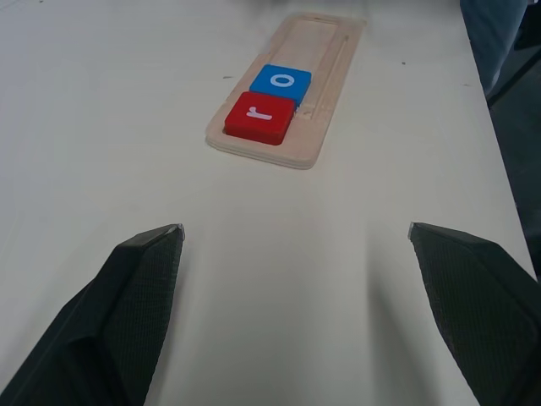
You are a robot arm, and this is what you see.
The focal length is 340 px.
**Pixel column 251, row 74 or pixel column 349, row 316: which one is farther away from the camera?**
The more distant is pixel column 251, row 74.

**Is it the case that pixel column 297, row 190 lies farther from the camera than pixel column 107, row 281? Answer yes or no.**
Yes.

**Pixel column 386, row 47 is how far from the camera, in meters?**
It's roughly 0.243 m from the lens.

**hey which is further back, pixel column 151, row 365 or pixel column 281, row 289**
I'd go with pixel column 281, row 289.

